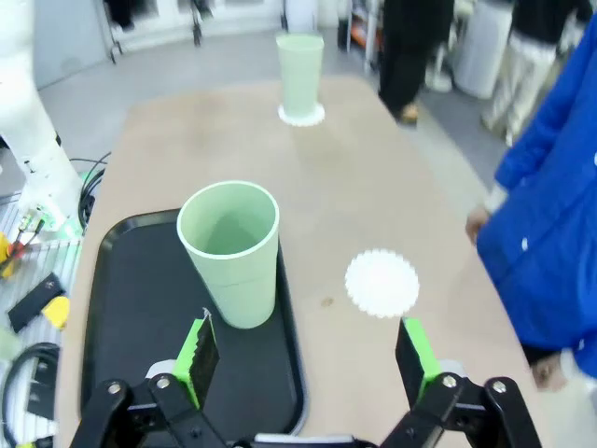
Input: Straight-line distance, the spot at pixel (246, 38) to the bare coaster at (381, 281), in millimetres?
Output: 3710 millimetres
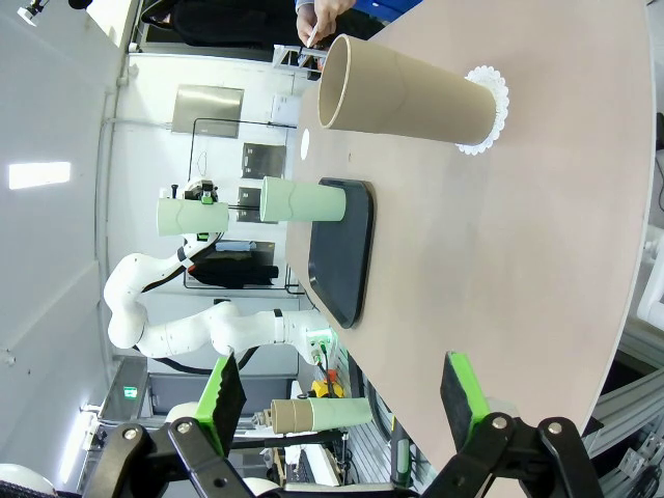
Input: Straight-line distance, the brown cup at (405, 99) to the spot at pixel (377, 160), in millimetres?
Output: 308 millimetres
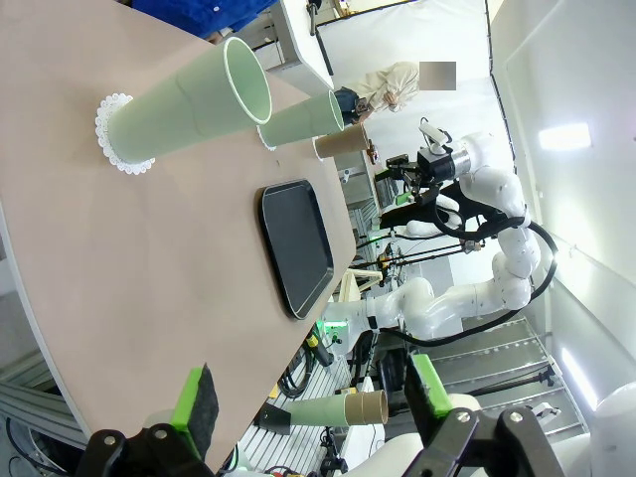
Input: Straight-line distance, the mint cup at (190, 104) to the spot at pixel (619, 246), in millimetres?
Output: 3256 millimetres
